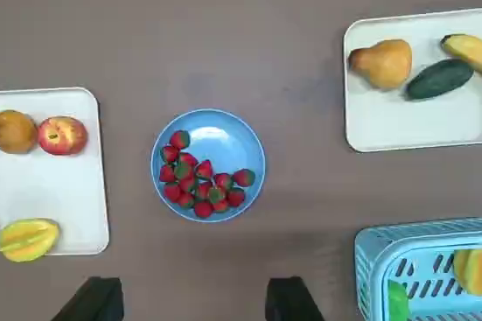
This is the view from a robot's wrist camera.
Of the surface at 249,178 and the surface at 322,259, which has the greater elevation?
the surface at 249,178

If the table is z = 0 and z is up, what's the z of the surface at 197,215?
25 mm

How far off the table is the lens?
607 mm

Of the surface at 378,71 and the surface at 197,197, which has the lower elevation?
the surface at 197,197

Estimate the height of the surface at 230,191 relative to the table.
28 mm

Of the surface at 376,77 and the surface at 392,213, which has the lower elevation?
the surface at 392,213

